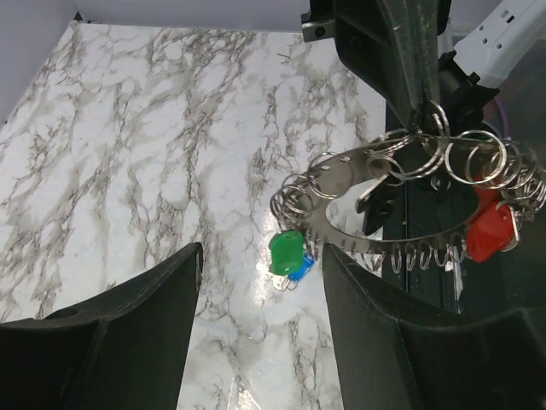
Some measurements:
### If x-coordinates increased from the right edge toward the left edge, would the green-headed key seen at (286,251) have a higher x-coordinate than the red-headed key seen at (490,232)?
yes

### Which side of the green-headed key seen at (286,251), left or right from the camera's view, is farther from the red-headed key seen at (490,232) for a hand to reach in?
left

